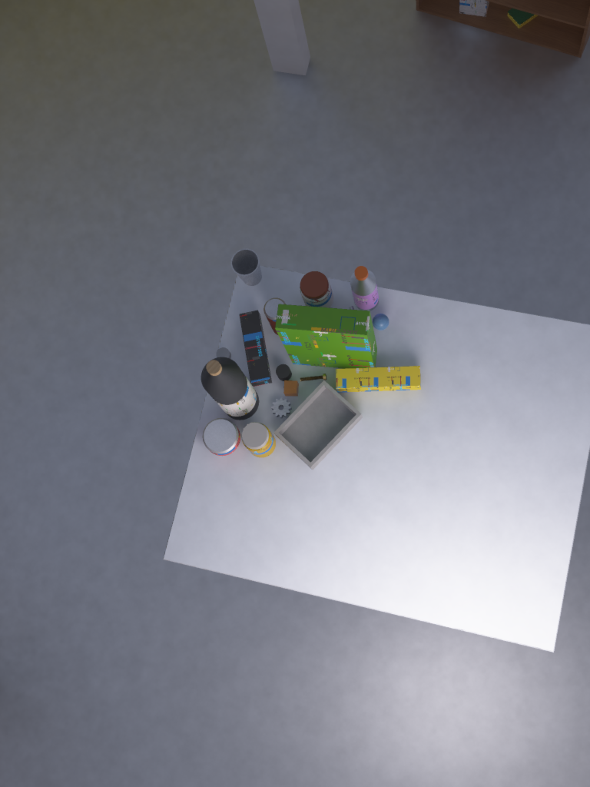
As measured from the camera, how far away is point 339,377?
7.790ft

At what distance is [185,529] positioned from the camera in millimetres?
2373

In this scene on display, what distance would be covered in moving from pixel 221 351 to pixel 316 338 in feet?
1.077

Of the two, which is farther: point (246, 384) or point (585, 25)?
point (585, 25)

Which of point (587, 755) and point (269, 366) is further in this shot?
point (587, 755)

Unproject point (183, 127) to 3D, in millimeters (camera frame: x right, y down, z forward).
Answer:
(-400, -954, 3683)

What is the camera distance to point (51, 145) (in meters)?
3.737

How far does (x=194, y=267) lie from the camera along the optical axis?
11.632 feet

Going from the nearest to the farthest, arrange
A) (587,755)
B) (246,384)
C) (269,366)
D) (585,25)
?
(246,384) < (269,366) < (587,755) < (585,25)

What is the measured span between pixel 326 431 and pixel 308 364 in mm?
166

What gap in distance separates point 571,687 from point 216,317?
5.347 ft

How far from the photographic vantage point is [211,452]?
239.3cm

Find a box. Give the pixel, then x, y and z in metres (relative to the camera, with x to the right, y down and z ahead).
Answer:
(378, 379), at (0.191, -0.033, 2.361)

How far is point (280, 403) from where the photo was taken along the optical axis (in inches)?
94.54

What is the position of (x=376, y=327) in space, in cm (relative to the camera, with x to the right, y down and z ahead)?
(18.9, -15.5, 240.1)

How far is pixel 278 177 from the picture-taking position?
358.6cm

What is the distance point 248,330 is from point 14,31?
211.3 cm

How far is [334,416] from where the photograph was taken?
7.835 feet

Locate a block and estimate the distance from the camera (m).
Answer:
[291, 388], 2.390 m
